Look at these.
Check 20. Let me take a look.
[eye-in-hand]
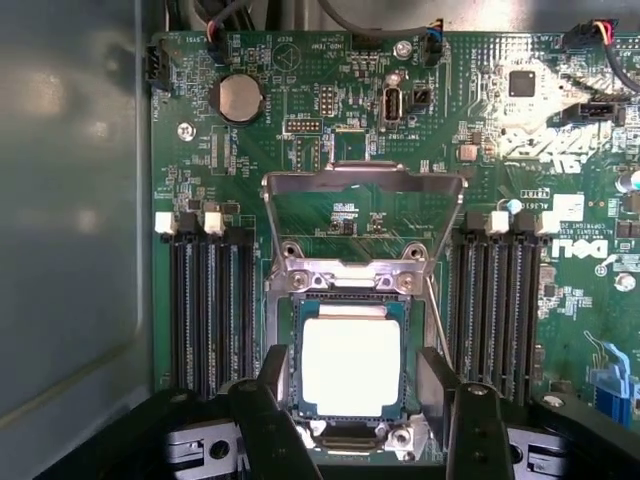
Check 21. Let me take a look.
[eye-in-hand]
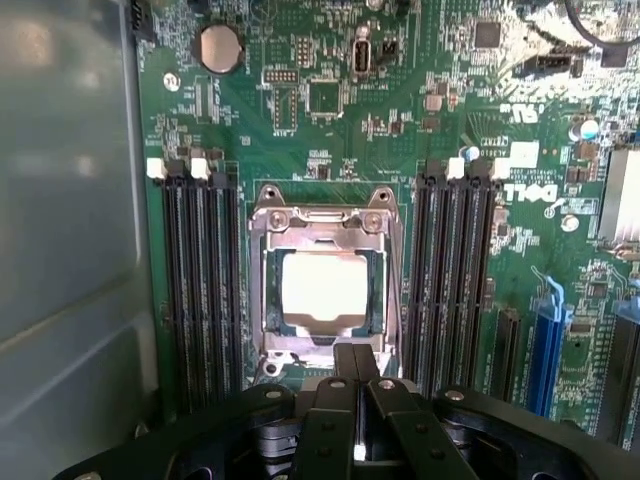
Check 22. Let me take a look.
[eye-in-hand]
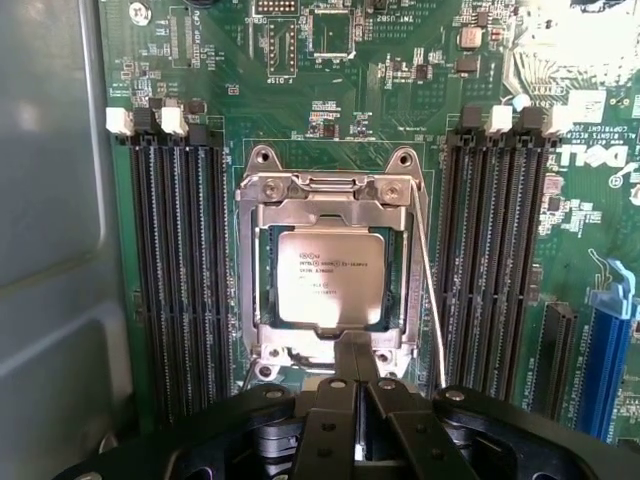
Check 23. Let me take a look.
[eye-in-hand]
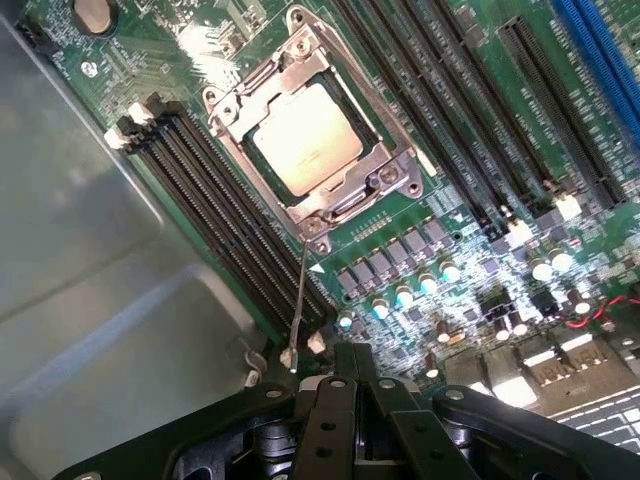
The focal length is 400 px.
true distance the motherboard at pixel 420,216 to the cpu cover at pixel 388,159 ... 3 cm.
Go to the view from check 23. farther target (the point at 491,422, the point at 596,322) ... The point at 596,322.
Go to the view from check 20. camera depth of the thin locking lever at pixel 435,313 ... 17 cm.
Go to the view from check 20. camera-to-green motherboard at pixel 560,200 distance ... 17 cm.
